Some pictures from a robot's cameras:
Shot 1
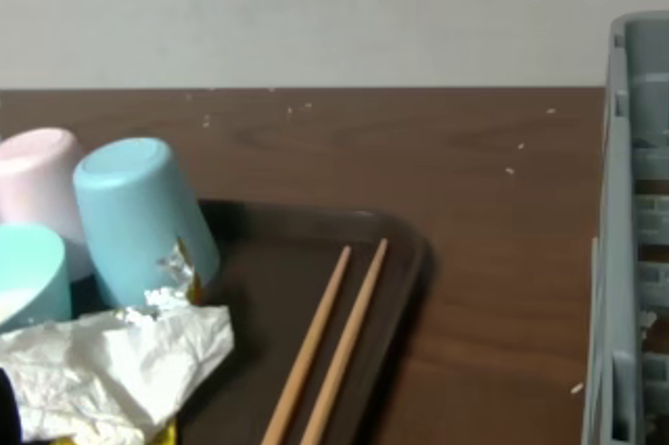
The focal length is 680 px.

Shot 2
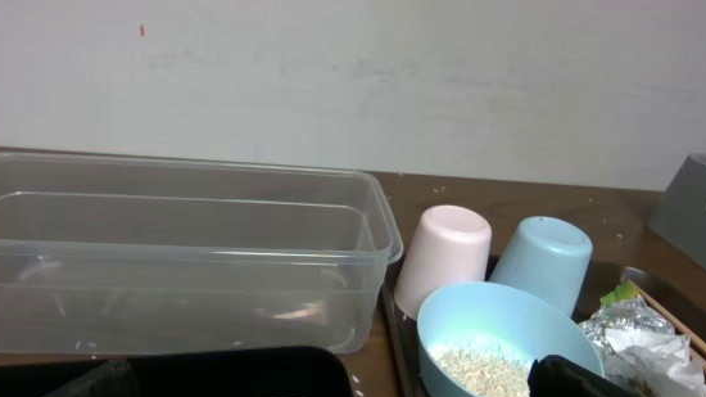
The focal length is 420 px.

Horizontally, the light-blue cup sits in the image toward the right.
